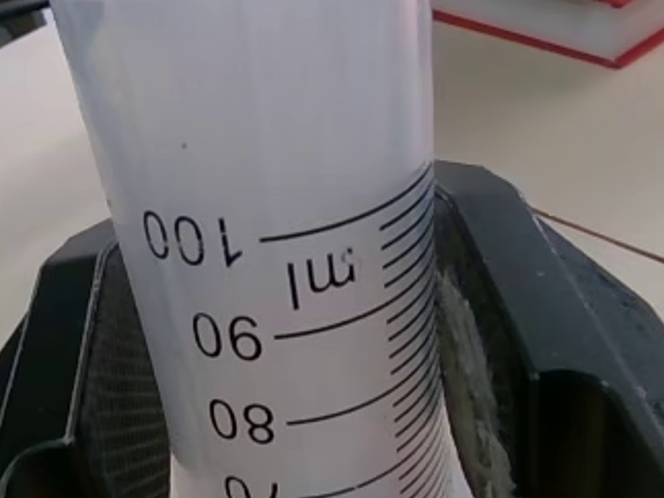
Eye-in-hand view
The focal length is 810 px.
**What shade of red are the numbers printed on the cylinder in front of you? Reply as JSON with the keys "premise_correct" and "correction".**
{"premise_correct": false, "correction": "The printed numbers are black, not red."}

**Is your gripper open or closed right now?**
My gripper is partly open, with its jaws apart on either side of a translucent cylinder.

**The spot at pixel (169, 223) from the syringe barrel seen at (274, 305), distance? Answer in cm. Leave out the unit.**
1.2

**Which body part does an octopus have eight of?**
Arms

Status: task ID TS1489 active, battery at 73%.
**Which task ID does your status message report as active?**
The active task ID is TS1489.

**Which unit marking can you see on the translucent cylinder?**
The letters "ml"

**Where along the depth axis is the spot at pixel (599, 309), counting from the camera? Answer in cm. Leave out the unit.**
7.0

